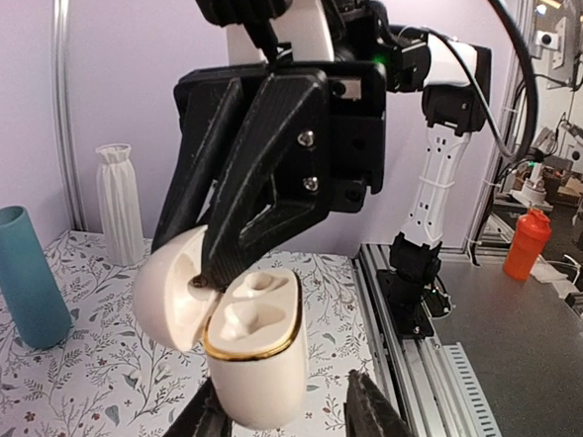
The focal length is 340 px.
Question: Please tell me the depth of the point at (189,107) as seen from the camera. Report lengths in meters.
Answer: 0.127 metres

Question: What's the camera's distance to the point at (543,366) (meters)?
Answer: 0.448 metres

Question: Tell me whether the point at (236,104) is closer to the camera than the point at (34,206). (Y/N)
Answer: Y

Question: the depth at the point at (101,111) (meters)?
Answer: 0.660 metres

